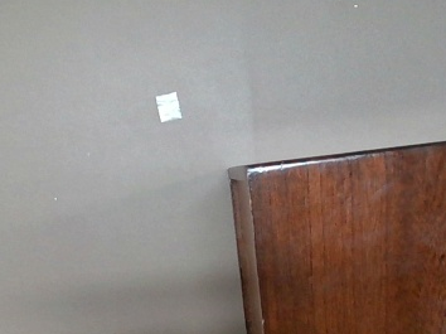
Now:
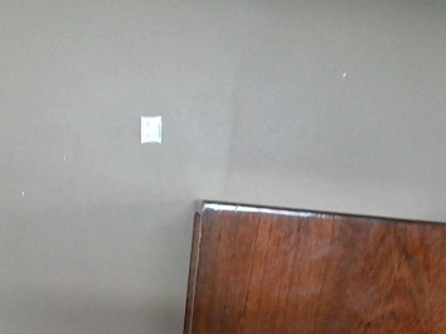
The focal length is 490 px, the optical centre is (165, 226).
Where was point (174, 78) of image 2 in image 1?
[181, 49]
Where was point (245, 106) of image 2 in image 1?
[259, 61]
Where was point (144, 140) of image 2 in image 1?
[163, 119]
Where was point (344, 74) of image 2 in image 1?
[355, 5]
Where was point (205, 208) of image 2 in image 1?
[250, 173]
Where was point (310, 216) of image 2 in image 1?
[360, 157]
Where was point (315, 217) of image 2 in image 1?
[365, 157]
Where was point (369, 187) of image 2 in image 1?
[404, 116]
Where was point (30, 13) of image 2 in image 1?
[23, 16]
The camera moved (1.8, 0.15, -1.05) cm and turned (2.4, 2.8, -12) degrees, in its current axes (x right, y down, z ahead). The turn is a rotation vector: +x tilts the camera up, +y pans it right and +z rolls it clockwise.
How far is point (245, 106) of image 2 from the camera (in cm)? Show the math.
In image 1: (259, 61)
Lens distortion: small
Corrected for the turn = (259, 61) rotated by (-2.4, -2.8, 12) degrees = (263, 105)
Disparity in x = 263 - 245 = 18 px
Pixels from centre = 263 - 165 = 98 px
Depth = (focal length * move right - pixels from centre * move ahead) / disparity = (490 * 1.8 - 98 * (-1.05)) / 18 = (882 - (-102.9)) / 18 = 984.9 / 18 = 54.7 cm
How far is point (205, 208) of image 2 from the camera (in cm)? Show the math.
In image 1: (250, 173)
Lens distortion: small
Corrected for the turn = (250, 173) rotated by (-2.4, -2.8, 12) degrees = (232, 210)
Disparity in x = 232 - 205 = 27 px
Pixels from centre = 232 - 165 = 67 px
Depth = (focal length * move right - pixels from centre * move ahead) / disparity = (490 * 1.8 - 67 * (-1.05)) / 27 = (882 - (-70.35)) / 27 = 952.35 / 27 = 35.3 cm
